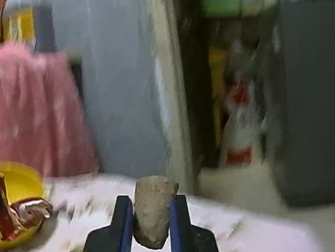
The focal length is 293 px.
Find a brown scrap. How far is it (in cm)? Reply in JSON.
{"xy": [153, 214], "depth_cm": 11.9}
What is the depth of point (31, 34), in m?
0.609
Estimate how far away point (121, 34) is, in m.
0.714
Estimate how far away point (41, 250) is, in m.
0.344
